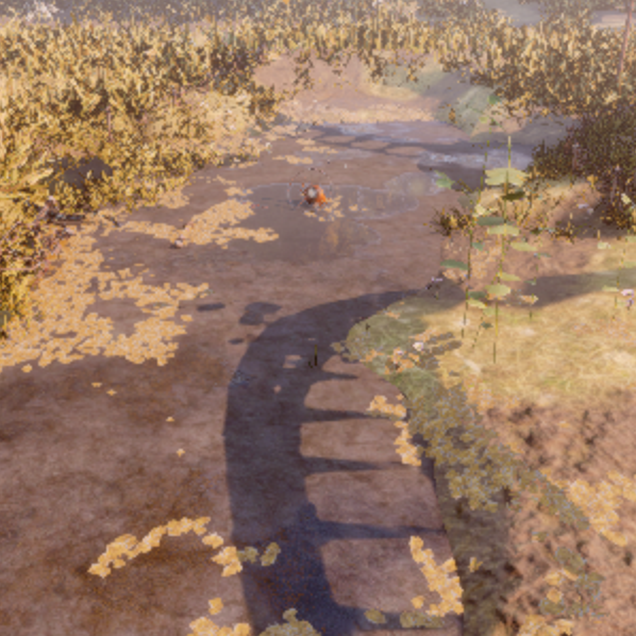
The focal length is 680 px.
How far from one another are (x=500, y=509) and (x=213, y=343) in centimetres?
463

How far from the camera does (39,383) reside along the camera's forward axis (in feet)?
28.3

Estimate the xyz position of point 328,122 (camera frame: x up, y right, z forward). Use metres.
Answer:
(7.04, 0.33, 23.67)

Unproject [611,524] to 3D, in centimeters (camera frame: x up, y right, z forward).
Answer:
(-172, 249, 615)

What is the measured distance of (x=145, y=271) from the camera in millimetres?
11803

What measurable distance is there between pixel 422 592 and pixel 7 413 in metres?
5.11

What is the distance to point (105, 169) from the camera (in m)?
16.6

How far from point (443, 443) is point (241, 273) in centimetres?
539

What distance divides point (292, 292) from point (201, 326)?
1807 millimetres

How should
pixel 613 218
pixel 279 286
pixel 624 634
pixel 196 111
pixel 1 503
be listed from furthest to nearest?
pixel 196 111 > pixel 613 218 > pixel 279 286 > pixel 1 503 > pixel 624 634

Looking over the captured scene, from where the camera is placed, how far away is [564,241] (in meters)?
13.1

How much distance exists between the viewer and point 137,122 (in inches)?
789

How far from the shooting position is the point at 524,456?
23.2ft

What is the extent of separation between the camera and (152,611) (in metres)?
5.78

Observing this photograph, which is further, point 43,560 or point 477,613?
point 43,560

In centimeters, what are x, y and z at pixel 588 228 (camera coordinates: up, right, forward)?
(186, 537, 1379)

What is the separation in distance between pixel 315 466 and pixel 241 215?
8.24 meters

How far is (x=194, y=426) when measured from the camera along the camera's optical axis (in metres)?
7.95

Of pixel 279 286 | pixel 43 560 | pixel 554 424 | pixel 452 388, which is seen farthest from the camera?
pixel 279 286

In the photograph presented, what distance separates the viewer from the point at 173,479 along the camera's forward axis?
23.5 ft

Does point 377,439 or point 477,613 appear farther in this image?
point 377,439

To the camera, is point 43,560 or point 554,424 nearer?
point 43,560

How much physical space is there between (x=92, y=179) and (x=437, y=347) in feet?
34.6
